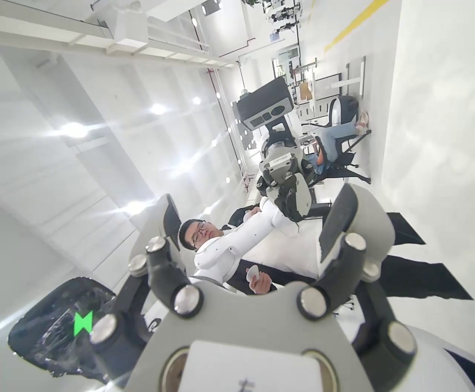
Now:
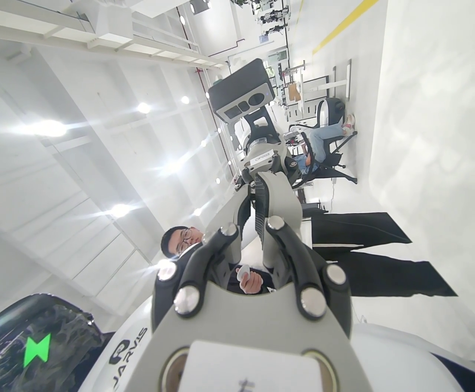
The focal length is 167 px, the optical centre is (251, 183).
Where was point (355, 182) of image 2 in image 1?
[369, 181]
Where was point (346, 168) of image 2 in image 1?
[359, 168]
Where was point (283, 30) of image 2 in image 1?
[294, 28]
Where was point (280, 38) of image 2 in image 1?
[291, 36]
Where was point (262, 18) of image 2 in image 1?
[273, 16]
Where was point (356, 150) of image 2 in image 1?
[370, 149]
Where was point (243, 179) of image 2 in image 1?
[264, 179]
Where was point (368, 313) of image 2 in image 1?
hidden
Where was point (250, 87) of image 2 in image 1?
[273, 101]
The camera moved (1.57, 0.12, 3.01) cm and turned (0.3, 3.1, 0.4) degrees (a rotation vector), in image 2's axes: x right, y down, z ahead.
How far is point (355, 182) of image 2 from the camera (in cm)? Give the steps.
Match in image 1: (369, 181)
Lens distortion: small
With the camera's turn undone = (369, 181) rotated by (-0.3, -3.1, -0.4) degrees = (356, 181)
Parallax in x = 356 − 355 = 1 px, too small to triangulate
Depth ≈ 243.6 cm
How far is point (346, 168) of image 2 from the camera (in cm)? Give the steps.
Match in image 1: (359, 168)
Lens distortion: small
With the camera's turn undone = (359, 168) rotated by (-0.3, -3.1, -0.4) degrees = (346, 169)
Parallax in y = 169 − 168 = 1 px, too small to triangulate
Depth ≈ 280.6 cm
